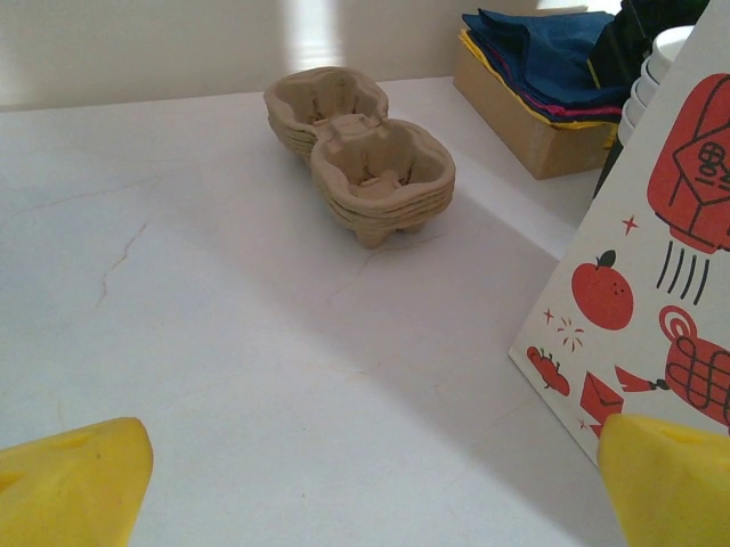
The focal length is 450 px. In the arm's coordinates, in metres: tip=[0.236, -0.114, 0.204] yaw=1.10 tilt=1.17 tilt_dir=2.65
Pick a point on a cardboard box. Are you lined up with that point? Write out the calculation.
Cardboard box: pixel (549, 150)
Spot straight below the gripper: below the image
Error right in the image ≈ 0.176 m
Error up in the image ≈ 0.334 m
Image right, in the arm's axes = (cos(yaw), sin(yaw)) = (cos(1.10), sin(1.10)) = (0.454, 0.891)
Image up, in the arm's axes = (-sin(yaw), cos(yaw)) = (-0.891, 0.454)
Move = error right * image right + error up * image up = 0.176 * (0.454, 0.891) + 0.334 * (-0.891, 0.454) = (-0.218, 0.308) m
New position = tip + move = (0.236, -0.114) + (-0.218, 0.308) = (0.018, 0.194) m
Length of the move = sqrt((-0.218)^2 + 0.308^2) = 0.377 m
Lined up (within 0.02 m)? 0.377 >= 0.02, so no
